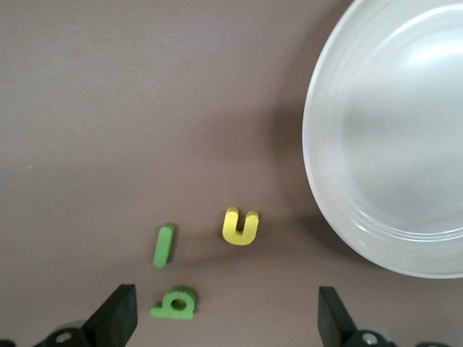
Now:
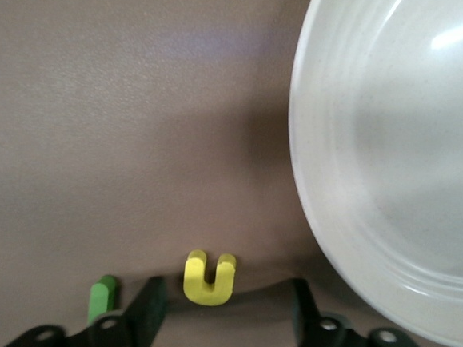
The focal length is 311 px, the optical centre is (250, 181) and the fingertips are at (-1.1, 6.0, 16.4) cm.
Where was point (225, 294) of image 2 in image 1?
[251, 237]
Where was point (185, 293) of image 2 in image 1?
[224, 236]
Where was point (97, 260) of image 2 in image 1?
[163, 211]
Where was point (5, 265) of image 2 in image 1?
[98, 212]
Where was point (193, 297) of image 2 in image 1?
[229, 239]
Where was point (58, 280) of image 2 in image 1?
[135, 224]
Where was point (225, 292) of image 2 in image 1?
[251, 236]
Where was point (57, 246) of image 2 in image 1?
[136, 201]
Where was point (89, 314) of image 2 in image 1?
[156, 249]
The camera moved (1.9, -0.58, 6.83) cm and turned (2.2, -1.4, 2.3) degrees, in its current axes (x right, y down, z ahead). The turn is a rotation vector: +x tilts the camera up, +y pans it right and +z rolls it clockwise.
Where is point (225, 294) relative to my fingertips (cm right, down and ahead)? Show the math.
Same point in image 1: (251, 237)
Lens distortion: small
Corrected for the turn = (251, 237) rotated by (-2.2, 1.4, -2.3) degrees = (261, 249)
Disparity in y = 249 - 294 = -45 px
Pixels from centre = 249 - 181 = 68 px
Depth = (focal length * move down - pixels from centre * move ahead) / disparity = (311 * (-0.58) - 68 * 6.83) / (-45) = (-180.38 - 464.44) / (-45) = -644.82 / (-45) = 14.3 cm
Right of the camera = (x - centre x) * depth / focal length = (225 - 250) * 14.3 / 311 = -1.1 cm
Down from the camera = (y - centre y) * depth / focal length = (294 - 181) * 14.3 / 311 = 5.2 cm
Offset = (right, down, depth) - fingertips = (-1.1, 5.2, 14.3) - (-1.1, 6.0, 16.4) = (0.0, -0.8, -2.1) cm
Between the fingers? yes
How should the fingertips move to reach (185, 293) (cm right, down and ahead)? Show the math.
Same point in image 1: (224, 236)
Lens distortion: small
Corrected for the turn = (224, 236) rotated by (-2.2, 1.4, -2.3) degrees = (234, 249)
Disparity in x = 234 - 185 = 49 px
Pixels from centre = 234 - 250 = -16 px
Depth = (focal length * move right - pixels from centre * move ahead) / disparity = (311 * 1.9 - (-16) * 6.83) / 49 = (590.9 - (-109.28)) / 49 = 700.18 / 49 = 14.3 cm
Right of the camera = (x - centre x) * depth / focal length = (185 - 250) * 14.3 / 311 = -3.0 cm
Down from the camera = (y - centre y) * depth / focal length = (293 - 181) * 14.3 / 311 = 5.1 cm
Offset = (right, down, depth) - fingertips = (-3.0, 5.1, 14.3) - (-1.1, 6.0, 16.4) = (-1.9, -0.9, -2.1) cm
Between the fingers? maybe
